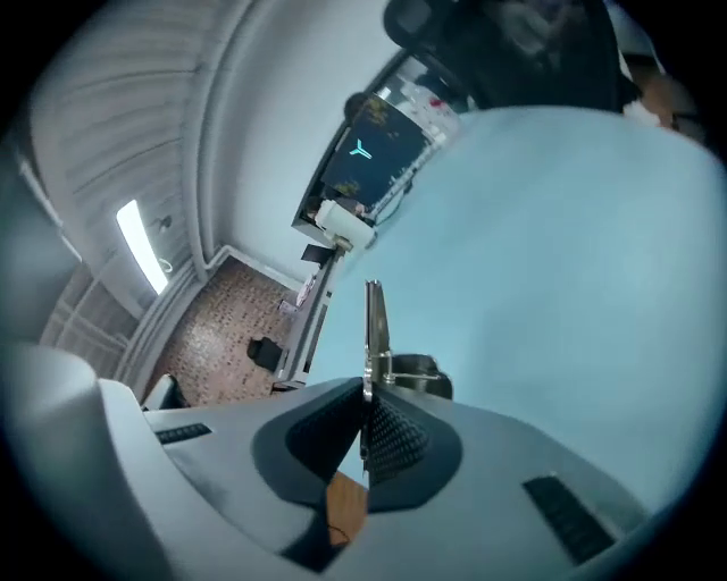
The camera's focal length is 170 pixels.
need distance the spot at (360, 232) to the spot at (379, 243)
(in mm) Number only.
Answer:
69
For the spot at (244, 271) and the spot at (449, 288), which is farther from the camera?
Answer:
spot at (244, 271)
Estimate how far from the lens the spot at (476, 274) is. (in mm) Number only.
Answer:
179
